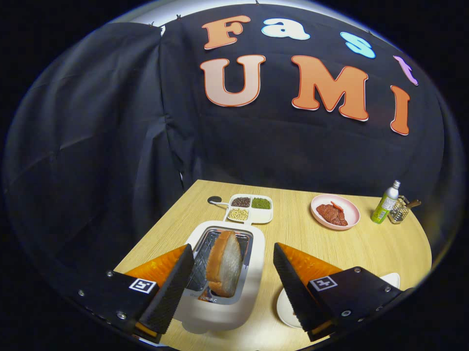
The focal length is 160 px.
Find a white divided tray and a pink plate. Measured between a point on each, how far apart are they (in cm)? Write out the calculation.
White divided tray: pixel (260, 216), depth ≈ 49.8 cm
Pink plate: pixel (323, 199), depth ≈ 56.6 cm
Difference across the image ≈ 27.8 cm
Depth difference = 56.6 - 49.8 = 6.8 cm
Total distance = √(difference across the image² + depth difference²) = √(27.8² + 6.8²) = 28.6 cm
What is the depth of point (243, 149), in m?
0.803
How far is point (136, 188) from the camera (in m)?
0.724
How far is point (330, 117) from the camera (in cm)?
55.5
